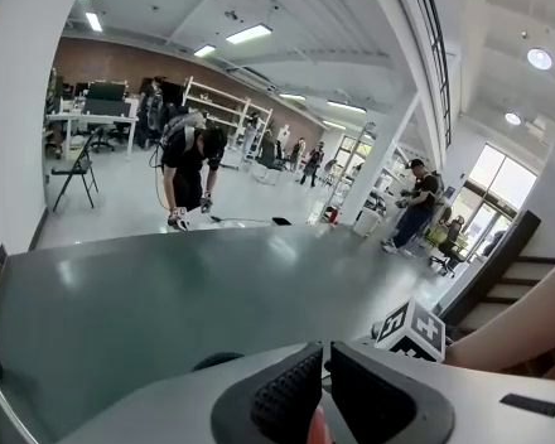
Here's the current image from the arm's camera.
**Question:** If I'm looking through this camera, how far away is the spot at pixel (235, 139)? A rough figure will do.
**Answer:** 587 cm

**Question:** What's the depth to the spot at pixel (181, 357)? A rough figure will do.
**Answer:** 65 cm

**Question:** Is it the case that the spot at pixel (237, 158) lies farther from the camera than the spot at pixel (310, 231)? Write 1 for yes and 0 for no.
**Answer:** 1

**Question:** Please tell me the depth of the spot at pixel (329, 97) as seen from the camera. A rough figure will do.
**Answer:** 468 cm

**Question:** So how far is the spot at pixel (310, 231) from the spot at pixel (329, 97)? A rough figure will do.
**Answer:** 436 cm

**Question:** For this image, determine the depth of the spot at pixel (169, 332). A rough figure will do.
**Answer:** 73 cm

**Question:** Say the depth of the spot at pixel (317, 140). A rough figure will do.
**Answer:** 606 cm

